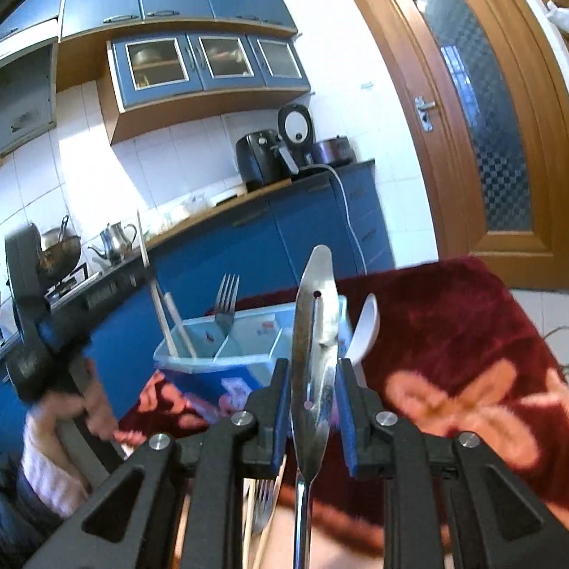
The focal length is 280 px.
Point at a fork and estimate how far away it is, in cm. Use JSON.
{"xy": [224, 308], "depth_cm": 26.0}
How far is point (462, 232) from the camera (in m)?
1.234
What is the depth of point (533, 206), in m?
0.921
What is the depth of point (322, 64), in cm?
115.4
